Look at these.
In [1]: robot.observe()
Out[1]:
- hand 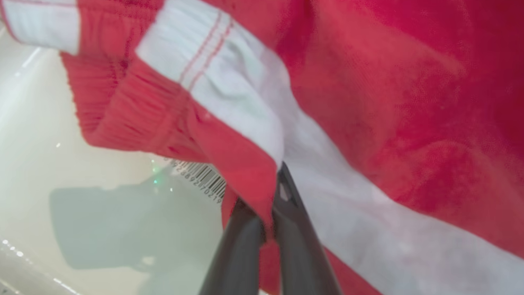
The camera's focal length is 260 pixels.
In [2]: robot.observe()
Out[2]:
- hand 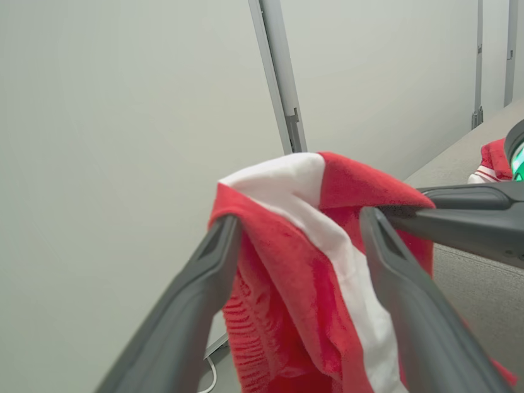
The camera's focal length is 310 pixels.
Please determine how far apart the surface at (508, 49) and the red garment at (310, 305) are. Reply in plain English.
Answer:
Just about 1611 mm.
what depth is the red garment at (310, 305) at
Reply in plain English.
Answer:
118 mm, roughly.
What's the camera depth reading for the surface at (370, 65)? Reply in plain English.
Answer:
Approximately 842 mm.
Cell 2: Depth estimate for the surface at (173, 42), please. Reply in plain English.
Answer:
Roughly 547 mm from the viewpoint.
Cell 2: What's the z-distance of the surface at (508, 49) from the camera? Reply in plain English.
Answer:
Depth: 1145 mm.
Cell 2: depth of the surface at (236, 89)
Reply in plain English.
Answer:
Approximately 632 mm.
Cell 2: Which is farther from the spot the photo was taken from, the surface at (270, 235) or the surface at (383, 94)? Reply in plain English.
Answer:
The surface at (383, 94), it's more distant.
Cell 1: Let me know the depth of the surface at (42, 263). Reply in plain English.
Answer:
Its depth is about 136 mm.
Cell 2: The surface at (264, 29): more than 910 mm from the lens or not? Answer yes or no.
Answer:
no
